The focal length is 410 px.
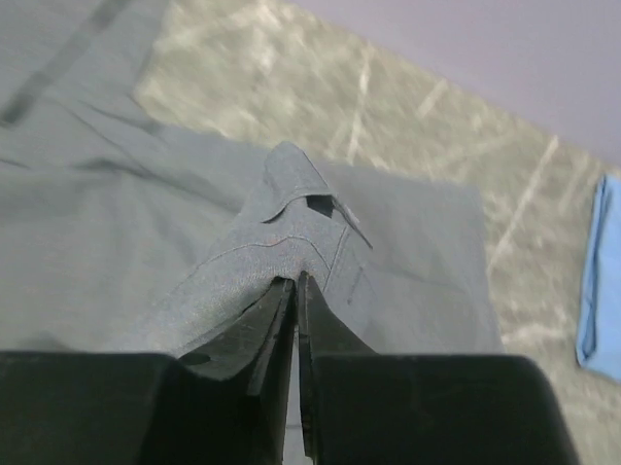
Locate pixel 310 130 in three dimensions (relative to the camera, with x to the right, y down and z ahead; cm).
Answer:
(0.0, -9.8, 39.0)

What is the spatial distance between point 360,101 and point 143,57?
20.9 cm

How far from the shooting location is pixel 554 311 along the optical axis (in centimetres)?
41.3

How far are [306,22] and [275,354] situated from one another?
1.361ft

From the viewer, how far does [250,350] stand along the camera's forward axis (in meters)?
0.080

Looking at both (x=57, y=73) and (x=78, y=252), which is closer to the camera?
(x=78, y=252)

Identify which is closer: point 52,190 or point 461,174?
point 52,190

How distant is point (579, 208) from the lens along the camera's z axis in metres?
0.450

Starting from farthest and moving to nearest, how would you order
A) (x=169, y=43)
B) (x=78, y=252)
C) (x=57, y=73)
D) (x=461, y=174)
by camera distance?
1. (x=461, y=174)
2. (x=169, y=43)
3. (x=57, y=73)
4. (x=78, y=252)

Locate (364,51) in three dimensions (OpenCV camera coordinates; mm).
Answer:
(56, -190, 425)

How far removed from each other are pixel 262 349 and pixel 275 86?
0.351m

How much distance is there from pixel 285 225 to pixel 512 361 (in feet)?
0.455

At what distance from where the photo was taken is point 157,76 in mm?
364

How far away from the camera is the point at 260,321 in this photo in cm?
9.8

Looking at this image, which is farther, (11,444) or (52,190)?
(52,190)

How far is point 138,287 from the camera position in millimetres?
318

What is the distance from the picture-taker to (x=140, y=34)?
369 mm

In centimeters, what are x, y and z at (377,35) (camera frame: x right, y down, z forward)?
(7.0, -20.6, 42.1)

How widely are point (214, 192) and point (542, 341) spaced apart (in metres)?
0.350

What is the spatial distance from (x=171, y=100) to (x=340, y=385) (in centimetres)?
37.8

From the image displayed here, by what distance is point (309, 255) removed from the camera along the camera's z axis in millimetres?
167

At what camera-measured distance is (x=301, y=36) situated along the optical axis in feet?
1.348

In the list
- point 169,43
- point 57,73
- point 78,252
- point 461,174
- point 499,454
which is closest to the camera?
point 499,454
